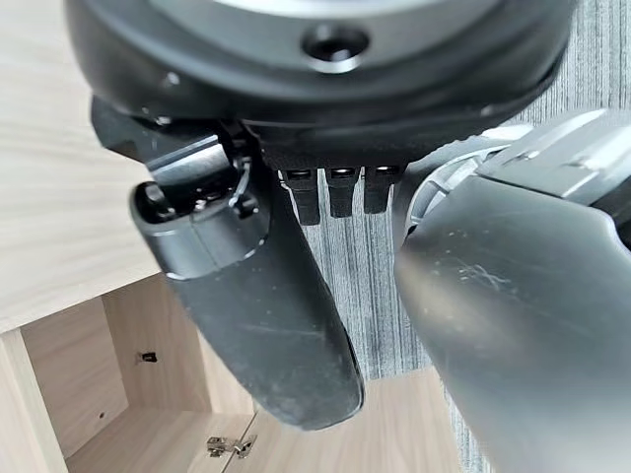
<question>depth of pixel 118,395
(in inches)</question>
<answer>Depth: 26.4 in.</answer>
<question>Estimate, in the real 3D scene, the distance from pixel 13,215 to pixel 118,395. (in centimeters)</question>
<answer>About 58.7 cm, straight-line.</answer>
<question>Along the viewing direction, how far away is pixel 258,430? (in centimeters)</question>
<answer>That's 62.1 cm.</answer>
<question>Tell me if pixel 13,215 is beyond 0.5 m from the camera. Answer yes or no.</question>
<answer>No</answer>
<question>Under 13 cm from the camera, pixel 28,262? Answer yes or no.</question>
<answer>No</answer>
